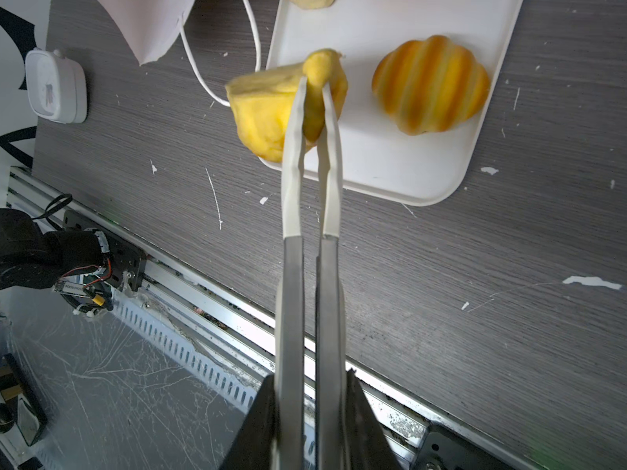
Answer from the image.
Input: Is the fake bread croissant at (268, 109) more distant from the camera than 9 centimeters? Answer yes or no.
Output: Yes
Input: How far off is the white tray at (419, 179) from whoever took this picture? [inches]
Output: About 9.9 inches
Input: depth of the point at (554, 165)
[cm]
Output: About 21.6 centimeters
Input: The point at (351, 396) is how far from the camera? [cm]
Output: About 7.6 centimeters
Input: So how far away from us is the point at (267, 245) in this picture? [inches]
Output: About 12.5 inches
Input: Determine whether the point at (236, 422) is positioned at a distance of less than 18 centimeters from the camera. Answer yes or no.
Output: No
